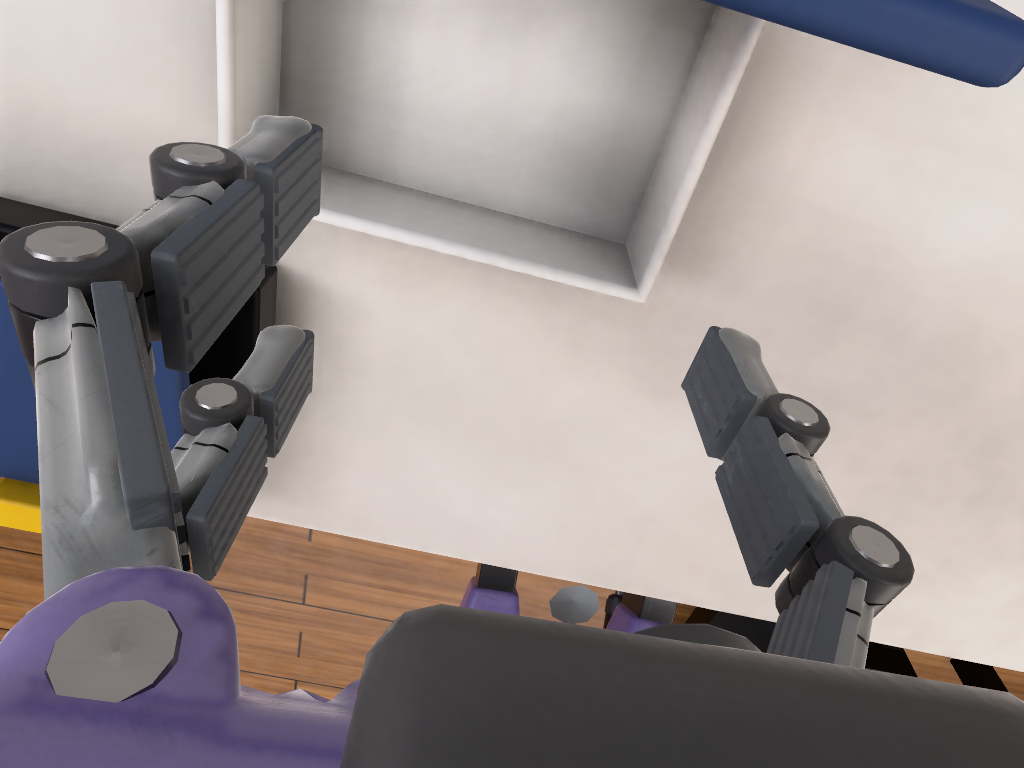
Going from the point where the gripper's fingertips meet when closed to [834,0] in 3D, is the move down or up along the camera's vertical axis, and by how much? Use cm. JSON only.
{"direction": "up", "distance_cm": 3.6}

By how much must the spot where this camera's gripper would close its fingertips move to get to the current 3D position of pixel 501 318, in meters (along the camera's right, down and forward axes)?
(-0.005, -0.019, 0.130)

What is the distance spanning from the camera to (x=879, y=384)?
295 mm

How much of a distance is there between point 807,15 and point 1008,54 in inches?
1.02

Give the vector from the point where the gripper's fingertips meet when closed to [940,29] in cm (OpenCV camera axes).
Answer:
(5.3, -3.3, -7.7)

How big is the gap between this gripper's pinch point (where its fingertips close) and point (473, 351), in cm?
14.2

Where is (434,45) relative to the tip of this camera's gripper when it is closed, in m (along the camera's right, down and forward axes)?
(-0.027, -0.106, 0.061)

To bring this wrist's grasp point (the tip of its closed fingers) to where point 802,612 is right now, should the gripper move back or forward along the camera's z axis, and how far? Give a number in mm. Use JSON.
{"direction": "back", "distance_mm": 51}

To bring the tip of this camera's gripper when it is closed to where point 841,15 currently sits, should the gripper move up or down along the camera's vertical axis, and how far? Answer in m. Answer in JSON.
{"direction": "up", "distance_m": 0.035}

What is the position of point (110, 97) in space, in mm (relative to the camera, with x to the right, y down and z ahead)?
(-152, -109, 237)

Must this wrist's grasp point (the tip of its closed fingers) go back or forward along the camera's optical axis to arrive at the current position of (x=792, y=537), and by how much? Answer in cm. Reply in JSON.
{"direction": "back", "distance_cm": 4.0}

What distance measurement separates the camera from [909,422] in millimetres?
307

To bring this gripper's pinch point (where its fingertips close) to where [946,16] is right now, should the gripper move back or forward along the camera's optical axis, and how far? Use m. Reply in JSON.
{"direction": "back", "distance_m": 0.078}

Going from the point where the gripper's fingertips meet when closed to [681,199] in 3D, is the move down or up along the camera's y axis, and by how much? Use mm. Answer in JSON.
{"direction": "up", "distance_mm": 48}

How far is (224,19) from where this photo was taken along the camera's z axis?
17.6cm

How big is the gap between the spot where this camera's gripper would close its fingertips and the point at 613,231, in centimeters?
11.6

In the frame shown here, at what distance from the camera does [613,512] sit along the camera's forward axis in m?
0.352

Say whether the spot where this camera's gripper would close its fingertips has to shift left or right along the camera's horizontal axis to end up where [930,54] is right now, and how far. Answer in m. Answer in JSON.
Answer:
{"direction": "right", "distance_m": 0.053}
